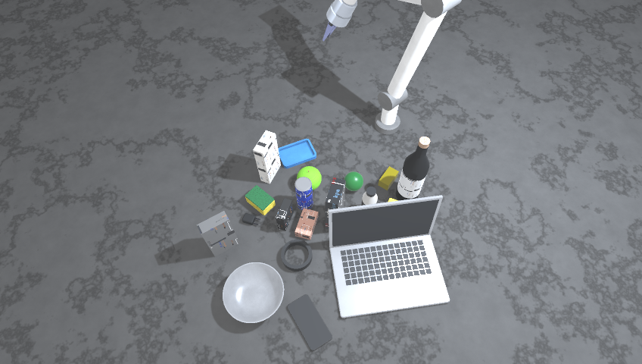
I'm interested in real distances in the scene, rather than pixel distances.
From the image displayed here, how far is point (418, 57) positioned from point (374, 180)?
44.1 cm

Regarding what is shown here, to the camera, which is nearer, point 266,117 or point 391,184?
point 391,184

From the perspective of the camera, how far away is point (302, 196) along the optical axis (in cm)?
128.7

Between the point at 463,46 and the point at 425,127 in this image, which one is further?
the point at 463,46

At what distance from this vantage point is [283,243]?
4.291 ft

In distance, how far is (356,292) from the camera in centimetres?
121.1

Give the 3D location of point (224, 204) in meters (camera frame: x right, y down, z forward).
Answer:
(-0.328, 0.076, 1.386)

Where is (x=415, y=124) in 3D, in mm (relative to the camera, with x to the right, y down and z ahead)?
(360, -218, 1557)

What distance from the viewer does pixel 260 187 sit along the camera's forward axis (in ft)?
4.500

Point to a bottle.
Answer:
(414, 172)

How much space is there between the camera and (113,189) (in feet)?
4.667

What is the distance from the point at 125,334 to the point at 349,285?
659 mm

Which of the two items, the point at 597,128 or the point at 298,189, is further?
the point at 597,128

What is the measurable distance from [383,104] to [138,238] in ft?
3.058

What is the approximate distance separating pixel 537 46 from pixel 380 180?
101.8cm

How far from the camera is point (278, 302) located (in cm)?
117.7

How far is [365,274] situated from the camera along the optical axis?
4.065 feet

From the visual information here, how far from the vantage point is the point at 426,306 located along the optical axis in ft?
3.932

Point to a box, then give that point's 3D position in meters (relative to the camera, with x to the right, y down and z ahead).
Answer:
[218, 233], at (-0.300, 0.151, 1.193)
